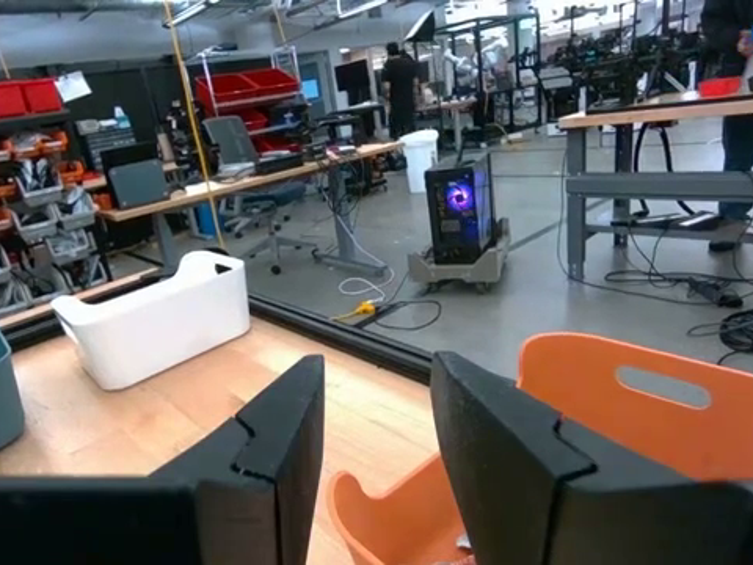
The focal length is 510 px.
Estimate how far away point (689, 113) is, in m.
1.756
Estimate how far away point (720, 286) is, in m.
2.206
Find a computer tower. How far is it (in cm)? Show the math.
Position in the image: (458, 181)
Opposite edges: (457, 158), (466, 263)
Apparent size = √((466 - 457)² + (263 - 158)²) = 105 px
Real size ≈ 55.4 cm
Distance = focal length × real size / apparent size = 510 × 55.4 / 105 = 269.1 cm
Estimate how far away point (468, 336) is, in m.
2.291
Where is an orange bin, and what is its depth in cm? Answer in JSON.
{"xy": [744, 438], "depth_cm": 25.1}
